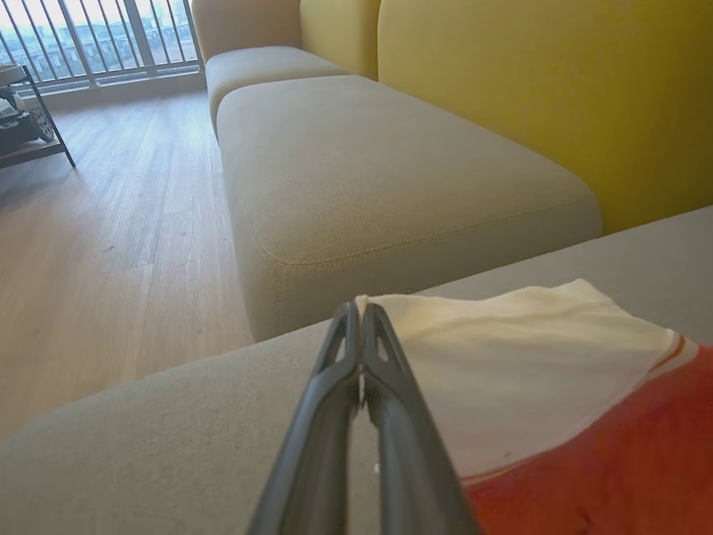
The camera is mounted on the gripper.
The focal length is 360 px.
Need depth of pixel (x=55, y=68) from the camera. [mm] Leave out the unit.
2843
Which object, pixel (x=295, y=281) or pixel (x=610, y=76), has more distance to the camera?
pixel (x=610, y=76)
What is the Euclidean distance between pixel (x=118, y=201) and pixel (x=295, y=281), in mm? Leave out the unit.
1309
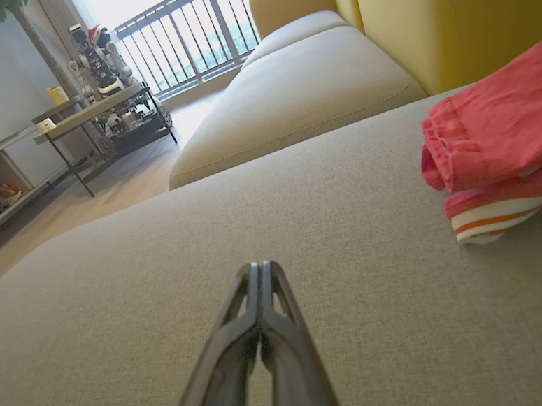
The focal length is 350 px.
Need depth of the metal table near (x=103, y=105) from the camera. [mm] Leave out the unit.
2118
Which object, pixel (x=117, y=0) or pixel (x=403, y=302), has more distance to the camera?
pixel (x=117, y=0)
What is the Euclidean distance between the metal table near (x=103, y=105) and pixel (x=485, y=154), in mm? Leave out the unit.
2299
